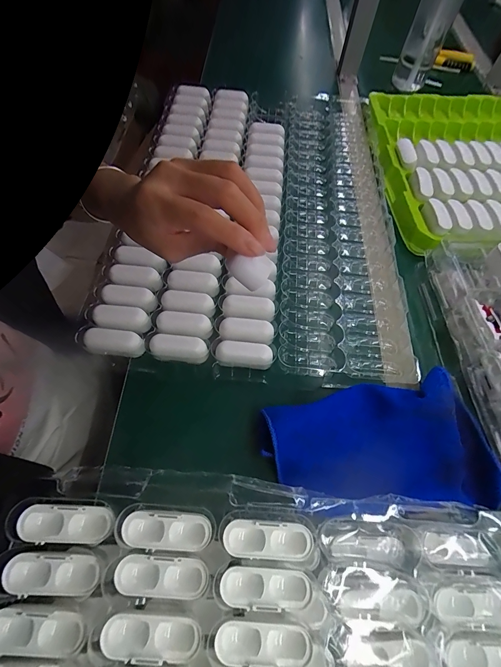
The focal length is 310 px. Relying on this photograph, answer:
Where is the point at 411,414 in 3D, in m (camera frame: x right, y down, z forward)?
(0.161, 0.081, 0.309)

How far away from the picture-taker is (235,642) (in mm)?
216

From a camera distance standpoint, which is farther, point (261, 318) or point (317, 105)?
point (317, 105)

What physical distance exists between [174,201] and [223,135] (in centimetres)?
41.9

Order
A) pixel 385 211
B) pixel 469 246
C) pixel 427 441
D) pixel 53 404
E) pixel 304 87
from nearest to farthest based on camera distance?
pixel 427 441
pixel 53 404
pixel 469 246
pixel 385 211
pixel 304 87

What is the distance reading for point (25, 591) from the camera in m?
0.216

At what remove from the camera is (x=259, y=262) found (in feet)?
0.699

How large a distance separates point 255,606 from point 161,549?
78 mm

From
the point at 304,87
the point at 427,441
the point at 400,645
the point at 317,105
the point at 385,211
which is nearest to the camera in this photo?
the point at 400,645

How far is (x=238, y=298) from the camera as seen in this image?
14.78 inches

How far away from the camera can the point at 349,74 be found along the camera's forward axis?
716 mm

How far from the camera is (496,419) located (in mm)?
328

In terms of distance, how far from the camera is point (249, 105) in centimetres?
60.1

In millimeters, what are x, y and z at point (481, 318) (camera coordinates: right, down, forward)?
(270, -17, 361)

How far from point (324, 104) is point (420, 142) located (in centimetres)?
20.1

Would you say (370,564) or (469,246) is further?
(469,246)

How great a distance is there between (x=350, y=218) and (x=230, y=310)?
0.261 meters

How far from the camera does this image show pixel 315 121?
23.78 inches

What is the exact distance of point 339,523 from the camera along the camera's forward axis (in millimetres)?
251

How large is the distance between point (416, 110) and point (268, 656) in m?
0.889

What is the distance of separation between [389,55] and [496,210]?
0.610 metres

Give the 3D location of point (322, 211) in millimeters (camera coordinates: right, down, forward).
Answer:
(115, -194, 490)

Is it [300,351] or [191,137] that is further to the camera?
[191,137]
